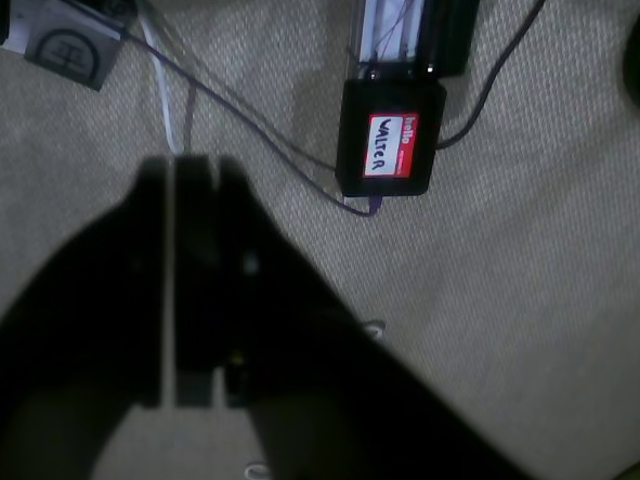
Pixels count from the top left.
<question>Based on this photo, what's the distance between pixel <559, 137> and pixel <599, 232> in meters? Round it.</question>
<answer>approx. 0.16 meters</answer>
<question>Tell me how far into the scene pixel <614, 373> sits, measured from the camera. Report lengths in meters. Round it.</question>
<answer>approx. 1.00 meters</answer>
<question>i need the depth for pixel <259, 99>
Report lengths in meters. Round it.</question>
<answer>approx. 0.67 meters</answer>
